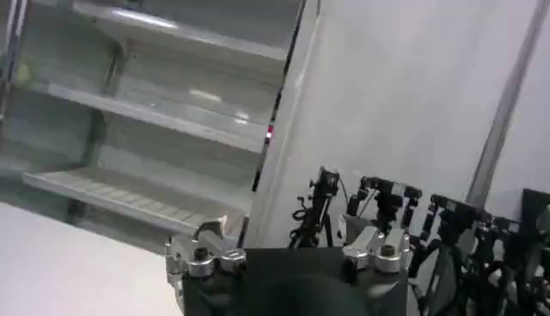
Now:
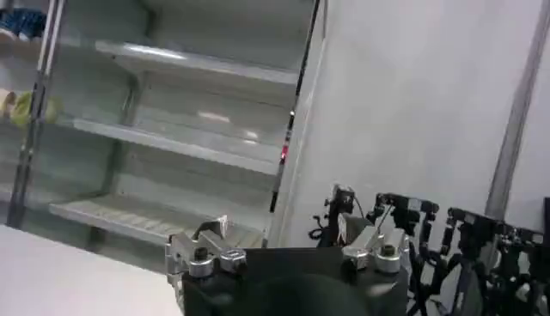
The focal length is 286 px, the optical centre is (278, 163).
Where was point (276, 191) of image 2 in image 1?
[259, 170]
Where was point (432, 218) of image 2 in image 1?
[415, 204]
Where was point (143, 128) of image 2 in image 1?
[126, 99]
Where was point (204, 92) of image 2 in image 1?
[192, 64]
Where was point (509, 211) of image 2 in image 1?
[489, 200]
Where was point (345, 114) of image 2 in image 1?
[336, 96]
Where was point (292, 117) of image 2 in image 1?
[279, 97]
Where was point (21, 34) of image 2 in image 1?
out of view
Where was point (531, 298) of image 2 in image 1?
[502, 283]
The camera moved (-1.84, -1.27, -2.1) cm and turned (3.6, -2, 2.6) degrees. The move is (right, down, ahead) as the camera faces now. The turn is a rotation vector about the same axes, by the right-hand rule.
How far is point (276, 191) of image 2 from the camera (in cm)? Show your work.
Same point in image 1: (259, 170)
Lens distortion: small
Without the rotation = (259, 170) rotated by (-3.6, 2, -2.6) degrees = (270, 189)
Shift in x = 270 - 276 = -6 px, too small to triangulate
Depth ≈ 92.9 cm
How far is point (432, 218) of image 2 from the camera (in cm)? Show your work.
Same point in image 1: (415, 204)
Lens distortion: small
Without the rotation = (415, 204) rotated by (-3.6, 2, -2.6) degrees = (431, 217)
Shift in x = 431 - 432 = -1 px, too small to triangulate
Depth ≈ 119.9 cm
